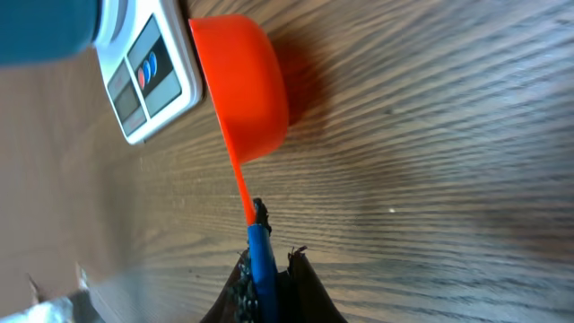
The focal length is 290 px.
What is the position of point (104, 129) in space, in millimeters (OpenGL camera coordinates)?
(-250, 42, -402)

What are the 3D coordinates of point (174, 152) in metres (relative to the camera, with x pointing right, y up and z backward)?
(-0.096, 0.007, -0.253)

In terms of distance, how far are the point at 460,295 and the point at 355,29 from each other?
0.11 meters

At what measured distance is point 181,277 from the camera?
11.55 inches

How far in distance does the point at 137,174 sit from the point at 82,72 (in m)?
0.23

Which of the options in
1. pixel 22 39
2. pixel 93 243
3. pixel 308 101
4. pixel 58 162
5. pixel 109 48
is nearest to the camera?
pixel 308 101

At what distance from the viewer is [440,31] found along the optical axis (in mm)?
96

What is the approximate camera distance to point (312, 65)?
0.14 meters

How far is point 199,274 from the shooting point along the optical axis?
26.1 cm

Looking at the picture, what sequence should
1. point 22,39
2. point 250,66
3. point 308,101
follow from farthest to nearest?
1. point 22,39
2. point 308,101
3. point 250,66

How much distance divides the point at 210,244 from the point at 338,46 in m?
0.18

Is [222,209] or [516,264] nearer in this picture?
[516,264]

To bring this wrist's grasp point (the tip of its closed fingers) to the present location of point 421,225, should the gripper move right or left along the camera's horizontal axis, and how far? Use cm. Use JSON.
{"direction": "right", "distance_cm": 5.3}

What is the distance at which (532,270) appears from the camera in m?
0.09

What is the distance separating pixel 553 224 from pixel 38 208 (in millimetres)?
1059

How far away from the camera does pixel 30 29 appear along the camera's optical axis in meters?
0.19

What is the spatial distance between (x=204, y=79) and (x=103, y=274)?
582mm

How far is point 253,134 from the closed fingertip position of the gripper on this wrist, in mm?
50

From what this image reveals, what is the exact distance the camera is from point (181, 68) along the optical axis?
0.619 feet

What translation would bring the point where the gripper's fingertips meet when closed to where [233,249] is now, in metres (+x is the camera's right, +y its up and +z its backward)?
(-0.037, -0.031, -0.117)

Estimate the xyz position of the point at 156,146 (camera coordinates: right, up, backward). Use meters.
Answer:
(-0.124, 0.013, -0.280)

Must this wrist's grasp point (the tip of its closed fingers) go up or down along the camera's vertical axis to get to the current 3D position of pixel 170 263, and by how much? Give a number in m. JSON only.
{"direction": "down", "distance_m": 0.074}

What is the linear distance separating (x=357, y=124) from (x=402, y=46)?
3.4cm

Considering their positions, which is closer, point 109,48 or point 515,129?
point 515,129

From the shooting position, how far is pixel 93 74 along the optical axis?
1.289 feet

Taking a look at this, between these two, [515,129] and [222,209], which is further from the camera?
[222,209]

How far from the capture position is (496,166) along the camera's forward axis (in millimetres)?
91
